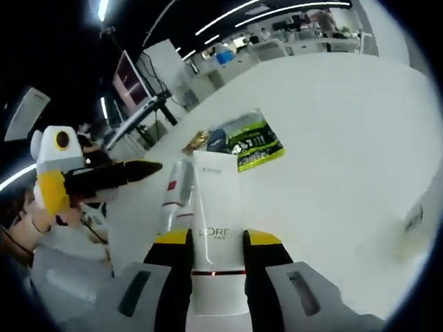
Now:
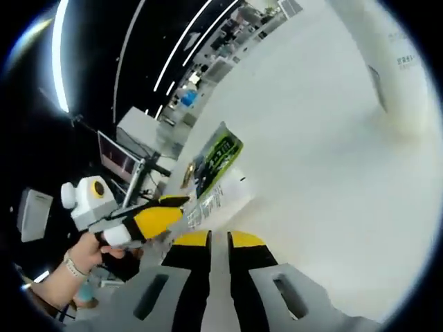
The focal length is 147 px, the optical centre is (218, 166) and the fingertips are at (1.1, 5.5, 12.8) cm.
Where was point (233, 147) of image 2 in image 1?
[270, 146]
